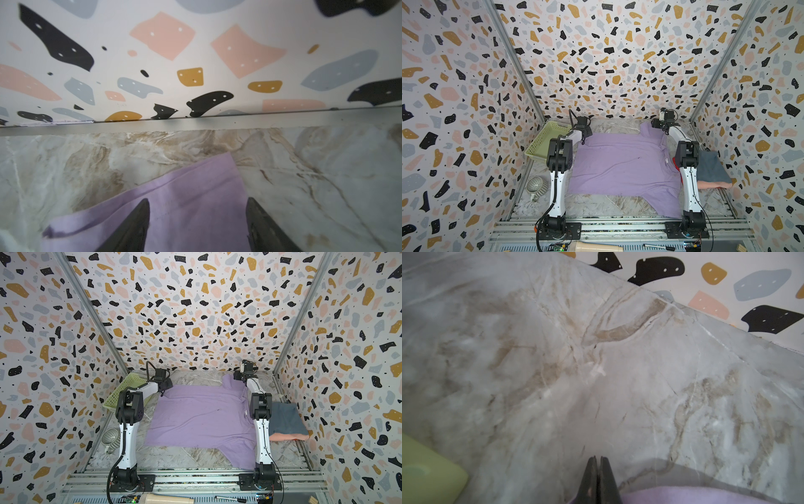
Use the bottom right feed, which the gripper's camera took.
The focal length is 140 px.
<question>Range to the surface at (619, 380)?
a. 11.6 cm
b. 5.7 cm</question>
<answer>a</answer>
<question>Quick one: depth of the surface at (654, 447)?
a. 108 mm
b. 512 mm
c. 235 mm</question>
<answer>a</answer>
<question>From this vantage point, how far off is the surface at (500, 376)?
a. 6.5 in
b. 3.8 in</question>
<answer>b</answer>
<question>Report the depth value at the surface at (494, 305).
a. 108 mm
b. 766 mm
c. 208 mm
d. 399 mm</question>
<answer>a</answer>
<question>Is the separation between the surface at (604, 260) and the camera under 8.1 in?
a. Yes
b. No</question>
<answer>a</answer>
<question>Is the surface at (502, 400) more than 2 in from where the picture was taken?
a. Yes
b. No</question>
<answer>a</answer>
